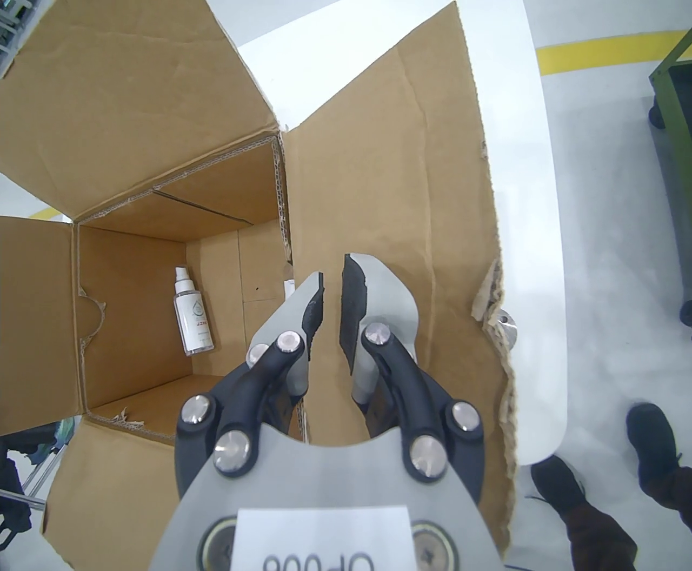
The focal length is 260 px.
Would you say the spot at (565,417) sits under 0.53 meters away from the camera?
Yes.
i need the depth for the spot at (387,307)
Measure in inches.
About 3.8 inches.
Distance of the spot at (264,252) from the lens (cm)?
About 37.4 centimeters.
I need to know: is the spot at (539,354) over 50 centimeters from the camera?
No.
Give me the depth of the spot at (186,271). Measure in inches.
About 16.0 inches.
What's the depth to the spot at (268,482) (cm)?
About 5.3 centimeters.
